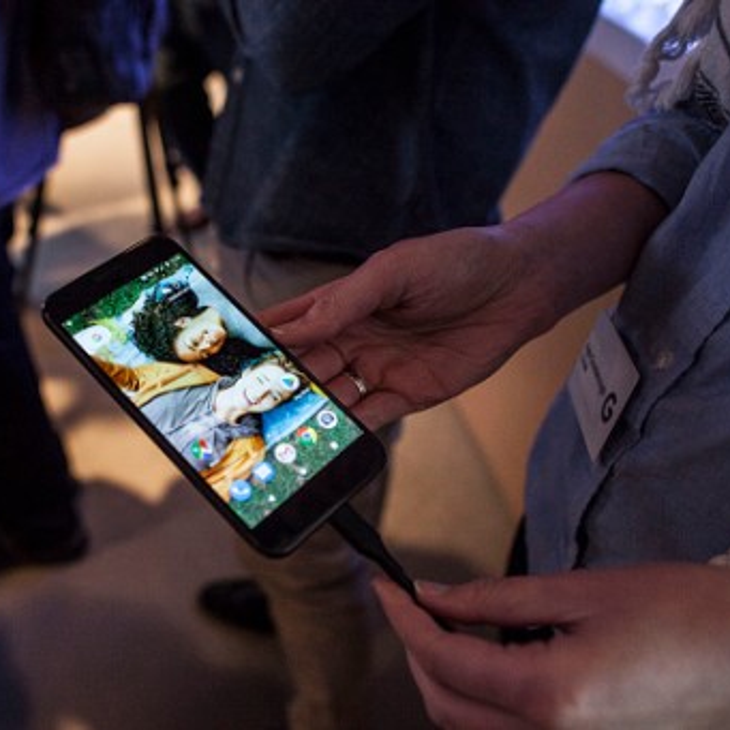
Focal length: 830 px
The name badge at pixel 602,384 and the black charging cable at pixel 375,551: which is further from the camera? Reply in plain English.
For the name badge at pixel 602,384 versus the black charging cable at pixel 375,551, the deeper object is the name badge.

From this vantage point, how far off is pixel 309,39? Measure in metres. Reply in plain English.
In camera coordinates, pixel 309,39 has a depth of 0.461 metres.

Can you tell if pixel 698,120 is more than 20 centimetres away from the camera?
Yes

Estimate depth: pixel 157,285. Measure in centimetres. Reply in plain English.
Looking through the camera, pixel 157,285 is about 45.0 centimetres away.

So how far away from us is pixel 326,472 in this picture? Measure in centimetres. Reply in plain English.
The camera sees pixel 326,472 at a depth of 42.0 centimetres.

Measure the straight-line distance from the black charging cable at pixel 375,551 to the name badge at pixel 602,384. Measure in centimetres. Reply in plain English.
The direct distance between the black charging cable at pixel 375,551 and the name badge at pixel 602,384 works out to 17.4 centimetres.

